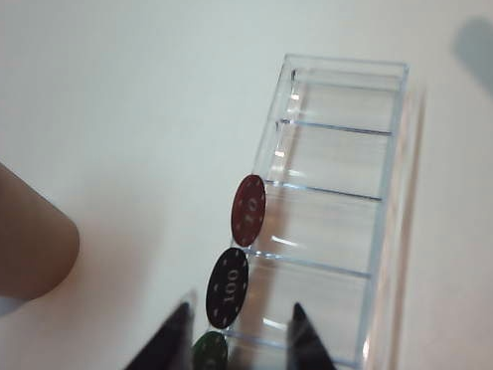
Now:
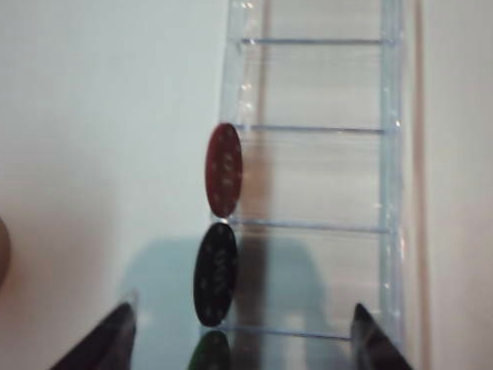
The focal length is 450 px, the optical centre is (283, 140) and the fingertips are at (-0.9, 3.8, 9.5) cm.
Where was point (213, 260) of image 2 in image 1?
[227, 274]
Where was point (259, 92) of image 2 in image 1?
[288, 159]
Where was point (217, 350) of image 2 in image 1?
[216, 349]
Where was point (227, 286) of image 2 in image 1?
[235, 302]
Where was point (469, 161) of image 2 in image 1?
[448, 234]
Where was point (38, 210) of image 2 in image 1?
[104, 221]
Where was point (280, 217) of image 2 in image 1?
[288, 255]
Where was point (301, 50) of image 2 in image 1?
[326, 133]
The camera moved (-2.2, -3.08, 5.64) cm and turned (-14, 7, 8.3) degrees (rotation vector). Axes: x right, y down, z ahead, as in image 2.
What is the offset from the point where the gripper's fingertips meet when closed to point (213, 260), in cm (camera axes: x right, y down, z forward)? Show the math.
In image 1: (227, 274)
Lens distortion: small
Without the rotation = (227, 274) rotated by (14, -7, -8.3) degrees = (185, 172)
Disparity in y = 172 - 260 = -88 px
Pixels from centre = 172 - 140 = 32 px
Depth = (focal length · move down - pixels from centre · move ahead) / disparity = (450 · (-3.08) - 32 · 5.64) / (-88) = (-1386 - 180.48) / (-88) = -1566.48 / (-88) = 17.8 cm
Right of the camera = (x - centre x) · depth / focal length = (213 - 283) · 17.8 / 450 = -2.8 cm
Down from the camera = (y - centre y) · depth / focal length = (260 - 140) · 17.8 / 450 = 4.7 cm
From the fingertips = (right, down, depth) - fingertips = (-2.8, 4.7, 17.8) - (-0.9, 3.8, 9.5) = (-1.9, 0.9, 8.3) cm
Is that point where the fingertips would close? no
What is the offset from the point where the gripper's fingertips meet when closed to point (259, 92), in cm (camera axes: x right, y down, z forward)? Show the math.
In image 1: (288, 159)
Lens distortion: small
Without the rotation = (288, 159) rotated by (14, -7, -8.3) degrees = (227, 51)
Disparity in y = 51 - 92 = -41 px
Pixels from centre = 51 - 140 = -89 px
Depth = (focal length · move down - pixels from centre · move ahead) / disparity = (450 · (-3.08) - (-89) · 5.64) / (-41) = (-1386 - (-501.96)) / (-41) = -884.04 / (-41) = 21.6 cm
Right of the camera = (x - centre x) · depth / focal length = (259 - 283) · 21.6 / 450 = -1.2 cm
Down from the camera = (y - centre y) · depth / focal length = (92 - 140) · 21.6 / 450 = -2.3 cm
From the fingertips = (right, down, depth) - fingertips = (-1.2, -2.3, 21.6) - (-0.9, 3.8, 9.5) = (-0.3, -6.1, 12.1) cm
Is that point where the fingertips would close? no
